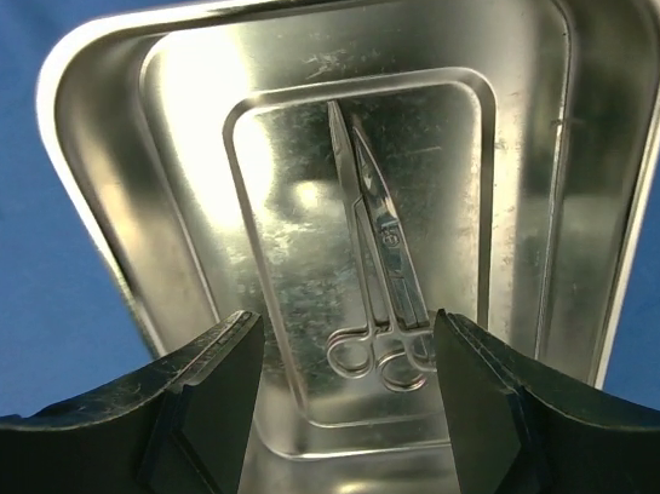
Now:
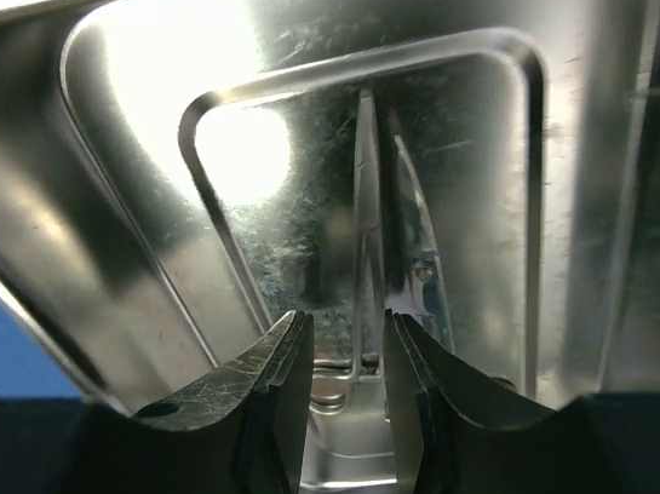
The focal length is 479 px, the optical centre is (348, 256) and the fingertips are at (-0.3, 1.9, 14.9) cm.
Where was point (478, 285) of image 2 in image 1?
[442, 264]
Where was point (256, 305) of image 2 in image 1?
[263, 273]
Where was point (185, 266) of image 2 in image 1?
[209, 237]
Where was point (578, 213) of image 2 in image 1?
[519, 209]
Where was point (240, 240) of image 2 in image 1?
[258, 216]
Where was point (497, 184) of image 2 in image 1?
[459, 182]
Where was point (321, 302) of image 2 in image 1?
[317, 273]
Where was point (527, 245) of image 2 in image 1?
[480, 232]
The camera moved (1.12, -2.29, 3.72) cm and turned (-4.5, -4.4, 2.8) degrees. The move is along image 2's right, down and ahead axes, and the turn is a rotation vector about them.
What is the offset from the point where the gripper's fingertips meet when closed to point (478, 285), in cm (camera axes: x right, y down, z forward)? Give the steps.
Same point in image 1: (442, 264)
Lens distortion: small
Corrected for the turn = (442, 264) rotated by (4.5, 4.4, -2.8) degrees = (480, 221)
Disparity in y = 221 - 285 = -64 px
Pixels from centre = 221 - 256 = -35 px
Depth = (focal length · move down - pixels from centre · move ahead) / disparity = (479 · (-2.29) - (-35) · 3.72) / (-64) = (-1096.91 - (-130.2)) / (-64) = -966.71 / (-64) = 15.1 cm
Right of the camera = (x - centre x) · depth / focal length = (478 - 348) · 15.1 / 479 = 4.1 cm
Down from the camera = (y - centre y) · depth / focal length = (285 - 256) · 15.1 / 479 = 0.9 cm
From the fingertips = (right, down, depth) - fingertips = (4.1, 0.9, 15.1) - (-0.3, 1.9, 14.9) = (4.4, -1.0, 0.2) cm
Is that point where the fingertips would close? maybe
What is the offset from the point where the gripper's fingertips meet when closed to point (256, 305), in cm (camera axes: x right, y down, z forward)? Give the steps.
Same point in image 1: (263, 273)
Lens distortion: small
Corrected for the turn = (263, 273) rotated by (4.5, 4.4, -2.8) degrees = (301, 239)
Disparity in y = 239 - 305 = -66 px
Pixels from centre = 239 - 256 = -17 px
Depth = (focal length · move down - pixels from centre · move ahead) / disparity = (479 · (-2.29) - (-17) · 3.72) / (-66) = (-1096.91 - (-63.24)) / (-66) = -1033.67 / (-66) = 15.7 cm
Right of the camera = (x - centre x) · depth / focal length = (256 - 348) · 15.7 / 479 = -3.0 cm
Down from the camera = (y - centre y) · depth / focal length = (305 - 256) · 15.7 / 479 = 1.6 cm
From the fingertips = (right, down, depth) - fingertips = (-3.0, 1.6, 15.7) - (-0.3, 1.9, 14.9) = (-2.7, -0.3, 0.8) cm
Is that point where the fingertips would close? maybe
